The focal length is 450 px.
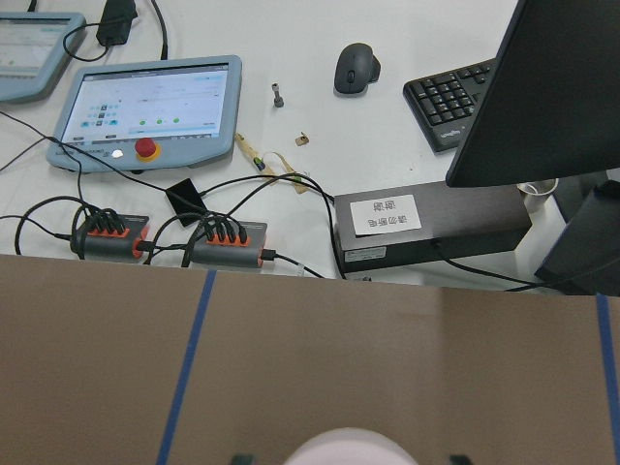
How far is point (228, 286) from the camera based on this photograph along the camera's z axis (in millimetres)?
462

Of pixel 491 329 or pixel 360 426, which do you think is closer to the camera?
pixel 360 426

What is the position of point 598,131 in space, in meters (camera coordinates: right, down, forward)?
(0.267, -0.093, 0.416)

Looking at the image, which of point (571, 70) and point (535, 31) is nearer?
point (535, 31)

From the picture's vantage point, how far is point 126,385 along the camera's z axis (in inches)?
16.60

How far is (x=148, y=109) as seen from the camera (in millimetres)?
664

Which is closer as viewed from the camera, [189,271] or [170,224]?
[189,271]

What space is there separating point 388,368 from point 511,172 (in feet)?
0.770

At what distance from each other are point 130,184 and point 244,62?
0.277 metres

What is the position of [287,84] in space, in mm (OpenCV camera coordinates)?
(-38, -234, 715)

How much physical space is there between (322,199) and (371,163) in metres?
0.093

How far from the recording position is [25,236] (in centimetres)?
59.0

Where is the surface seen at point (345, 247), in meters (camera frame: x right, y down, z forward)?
(0.039, 0.019, 0.514)

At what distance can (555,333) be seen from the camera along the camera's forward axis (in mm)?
433

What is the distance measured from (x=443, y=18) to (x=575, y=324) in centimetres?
56.9

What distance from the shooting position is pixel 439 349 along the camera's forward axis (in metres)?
0.429

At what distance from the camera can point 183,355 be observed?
0.433 metres

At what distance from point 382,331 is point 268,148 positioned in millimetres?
338

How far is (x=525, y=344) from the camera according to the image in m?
0.429

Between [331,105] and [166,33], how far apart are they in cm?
31.4

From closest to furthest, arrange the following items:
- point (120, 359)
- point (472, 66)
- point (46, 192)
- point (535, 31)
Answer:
point (535, 31)
point (120, 359)
point (46, 192)
point (472, 66)

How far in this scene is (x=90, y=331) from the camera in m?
0.445

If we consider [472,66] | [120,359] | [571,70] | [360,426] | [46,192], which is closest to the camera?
[571,70]
